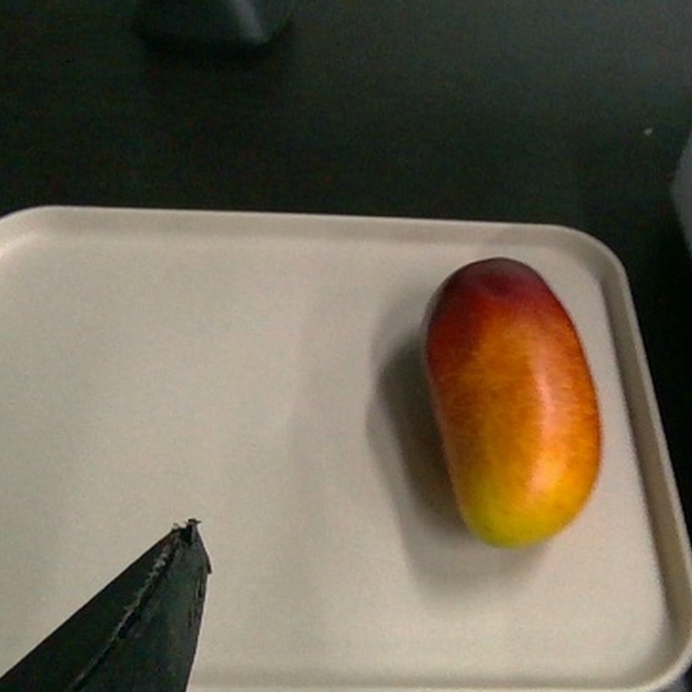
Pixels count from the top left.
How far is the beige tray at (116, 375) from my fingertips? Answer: 26.1 cm
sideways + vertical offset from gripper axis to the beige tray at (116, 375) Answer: 14.1 cm to the left, 9.6 cm down
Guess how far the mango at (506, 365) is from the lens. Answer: 26.2 cm
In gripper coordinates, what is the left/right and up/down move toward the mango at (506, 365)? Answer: 1.5 cm to the right, 6.4 cm down
